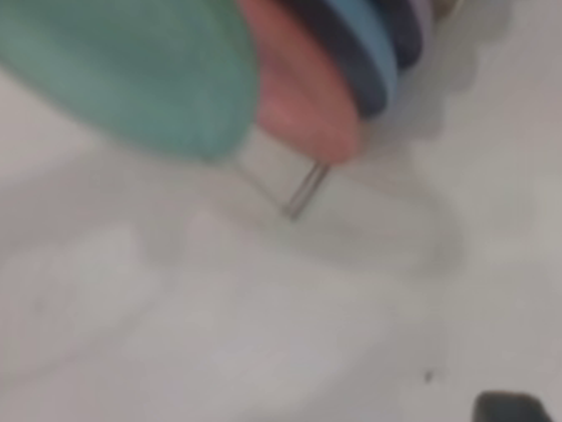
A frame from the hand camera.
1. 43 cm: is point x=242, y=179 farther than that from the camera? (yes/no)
yes
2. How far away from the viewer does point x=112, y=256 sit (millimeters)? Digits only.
706
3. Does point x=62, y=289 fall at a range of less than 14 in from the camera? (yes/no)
no
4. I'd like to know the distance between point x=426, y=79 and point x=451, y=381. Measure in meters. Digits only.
0.201
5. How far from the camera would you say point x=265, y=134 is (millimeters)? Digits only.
692
